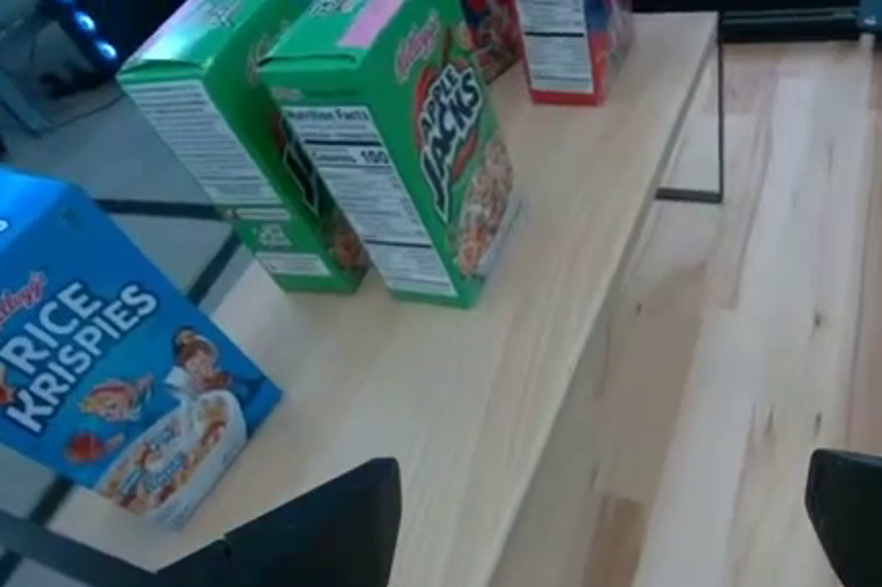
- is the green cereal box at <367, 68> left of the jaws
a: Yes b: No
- a
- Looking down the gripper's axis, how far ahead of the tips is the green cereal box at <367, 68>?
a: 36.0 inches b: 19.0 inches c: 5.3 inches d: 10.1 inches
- c
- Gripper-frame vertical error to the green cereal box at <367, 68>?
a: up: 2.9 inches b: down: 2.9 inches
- a
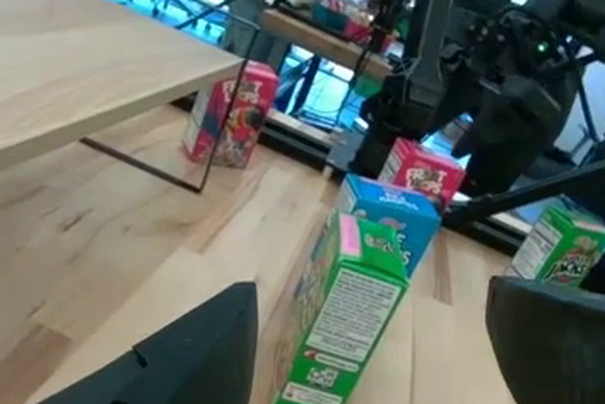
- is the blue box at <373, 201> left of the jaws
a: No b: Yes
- a
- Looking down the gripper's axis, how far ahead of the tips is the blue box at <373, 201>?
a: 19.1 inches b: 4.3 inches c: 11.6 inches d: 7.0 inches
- c
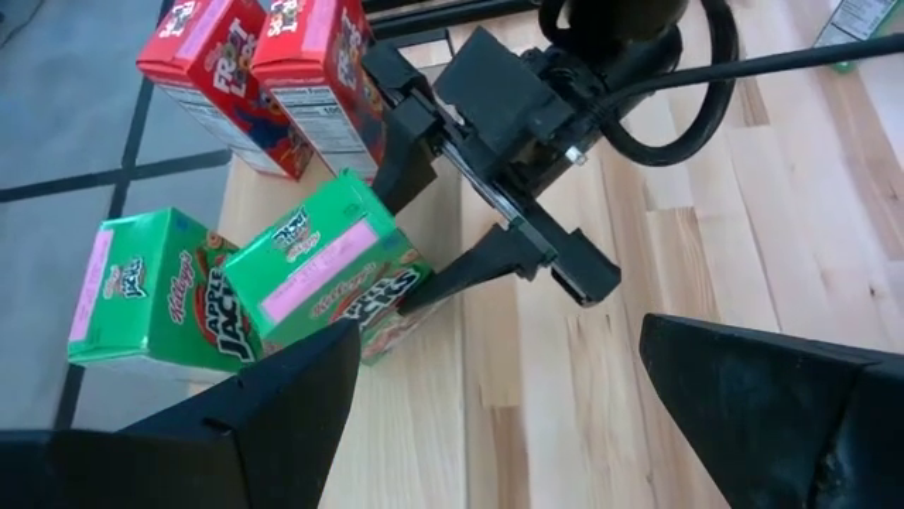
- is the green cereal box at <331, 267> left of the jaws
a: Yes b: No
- a
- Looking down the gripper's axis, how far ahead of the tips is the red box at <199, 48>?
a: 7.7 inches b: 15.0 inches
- a
